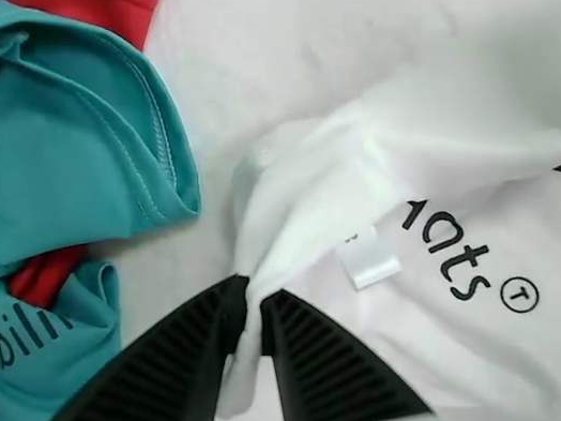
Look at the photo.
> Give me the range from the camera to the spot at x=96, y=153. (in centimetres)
19.0 centimetres
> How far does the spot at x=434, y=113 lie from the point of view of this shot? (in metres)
0.170 metres
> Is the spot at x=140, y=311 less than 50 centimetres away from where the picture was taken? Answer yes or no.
yes
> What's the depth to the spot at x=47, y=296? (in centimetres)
19.5 centimetres
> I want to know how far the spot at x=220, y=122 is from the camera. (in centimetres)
20.3 centimetres
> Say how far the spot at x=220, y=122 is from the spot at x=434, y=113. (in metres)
0.086 metres
